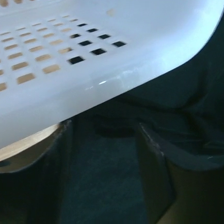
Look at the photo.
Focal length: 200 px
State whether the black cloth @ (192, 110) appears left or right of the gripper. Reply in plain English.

To line up with the black cloth @ (192, 110), the gripper must shift right.

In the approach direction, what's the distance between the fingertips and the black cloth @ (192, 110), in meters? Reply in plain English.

The gripper's remaining advance to be level with the black cloth @ (192, 110) is 0.063 meters.

